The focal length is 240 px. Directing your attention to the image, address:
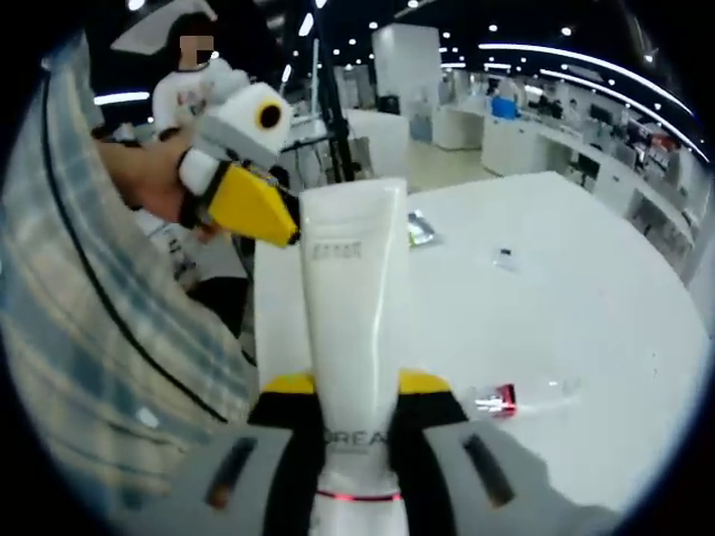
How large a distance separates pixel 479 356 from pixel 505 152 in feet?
9.00

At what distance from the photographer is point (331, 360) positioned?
0.08 metres

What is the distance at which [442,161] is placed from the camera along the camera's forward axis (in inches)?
108.28

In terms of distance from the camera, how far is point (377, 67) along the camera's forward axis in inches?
134.72

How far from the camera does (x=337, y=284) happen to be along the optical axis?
0.09 meters

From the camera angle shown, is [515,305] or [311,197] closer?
[311,197]

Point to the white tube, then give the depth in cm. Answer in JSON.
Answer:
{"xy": [349, 300], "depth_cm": 8.9}

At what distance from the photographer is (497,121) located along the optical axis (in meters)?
1.93

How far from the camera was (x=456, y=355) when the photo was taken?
258 mm

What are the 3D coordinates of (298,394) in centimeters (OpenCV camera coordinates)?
(-2.3, 4.9, 7.8)

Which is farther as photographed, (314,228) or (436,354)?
(436,354)

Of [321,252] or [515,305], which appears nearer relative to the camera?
[321,252]

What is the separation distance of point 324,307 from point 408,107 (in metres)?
4.66

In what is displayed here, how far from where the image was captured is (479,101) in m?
2.24

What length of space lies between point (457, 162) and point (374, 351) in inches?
128.05

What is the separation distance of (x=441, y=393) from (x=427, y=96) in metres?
4.35

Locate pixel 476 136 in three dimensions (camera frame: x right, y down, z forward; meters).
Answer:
(1.876, -2.054, 2.947)

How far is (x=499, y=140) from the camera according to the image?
6.669 feet

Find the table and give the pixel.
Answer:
(581, 278)
